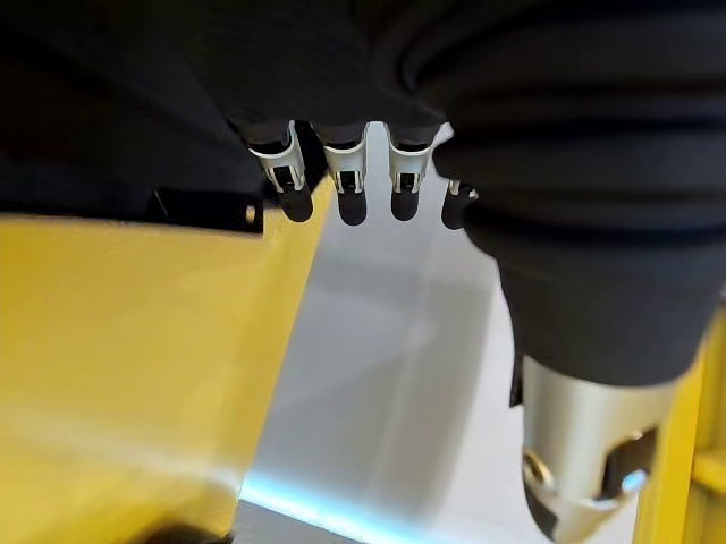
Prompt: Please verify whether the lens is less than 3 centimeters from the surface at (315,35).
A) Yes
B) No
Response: B

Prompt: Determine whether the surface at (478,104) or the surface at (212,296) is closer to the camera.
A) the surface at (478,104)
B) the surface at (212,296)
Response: A

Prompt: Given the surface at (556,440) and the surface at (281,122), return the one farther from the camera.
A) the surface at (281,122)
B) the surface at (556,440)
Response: A

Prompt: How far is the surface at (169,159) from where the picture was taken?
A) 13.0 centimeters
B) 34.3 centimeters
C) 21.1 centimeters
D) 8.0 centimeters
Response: A

